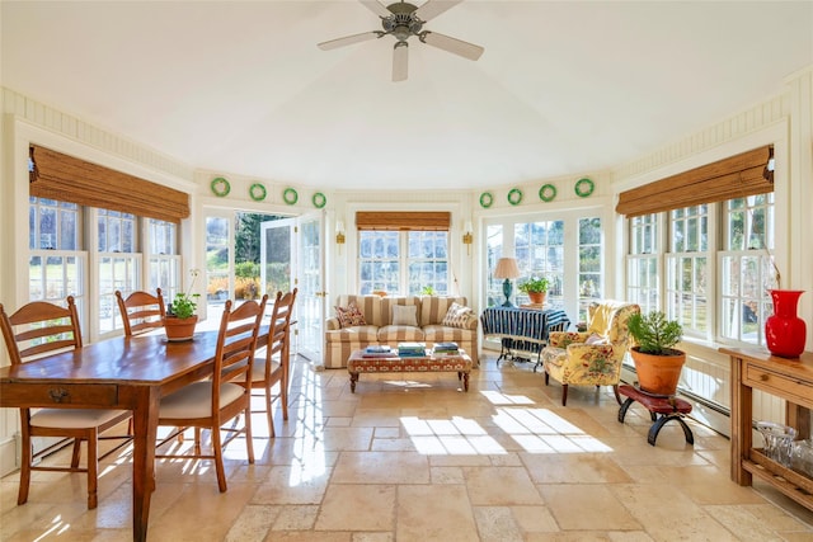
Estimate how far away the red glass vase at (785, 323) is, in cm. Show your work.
Opposite edges: (786, 289), (786, 358)
Real span: about 37.9 cm
Span in the image = 358 - 289 = 69 px
Focal length: about 390 px
Depth = focal length * real span / span in the image = 390 * 37.9 / 69 = 214.2 cm
